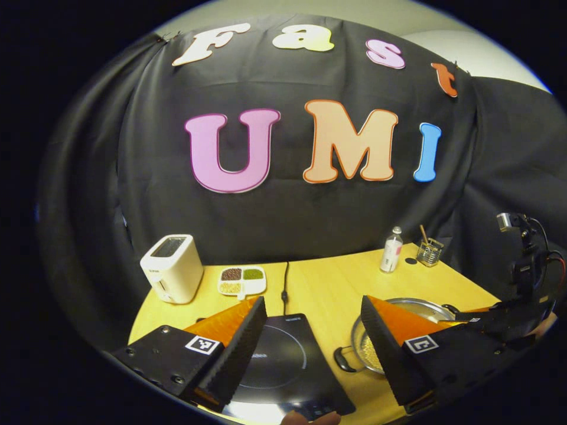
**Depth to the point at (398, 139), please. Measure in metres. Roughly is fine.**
0.53m

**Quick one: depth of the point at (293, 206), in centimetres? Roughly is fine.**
61cm

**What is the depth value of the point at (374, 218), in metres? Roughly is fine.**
0.65m

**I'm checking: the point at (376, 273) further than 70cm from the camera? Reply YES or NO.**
NO

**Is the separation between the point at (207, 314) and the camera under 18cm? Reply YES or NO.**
NO

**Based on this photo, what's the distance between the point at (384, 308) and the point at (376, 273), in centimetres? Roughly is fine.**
54cm

